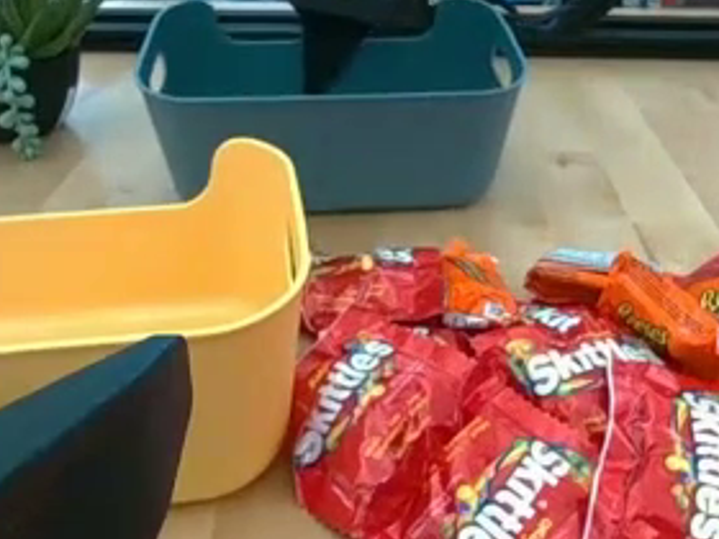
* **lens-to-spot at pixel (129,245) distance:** 0.364 metres
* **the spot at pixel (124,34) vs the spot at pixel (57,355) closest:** The spot at pixel (57,355)
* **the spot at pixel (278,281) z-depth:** 0.338 metres
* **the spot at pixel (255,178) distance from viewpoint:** 0.344 metres
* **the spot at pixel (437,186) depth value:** 0.448 metres
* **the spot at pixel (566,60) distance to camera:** 0.696 metres
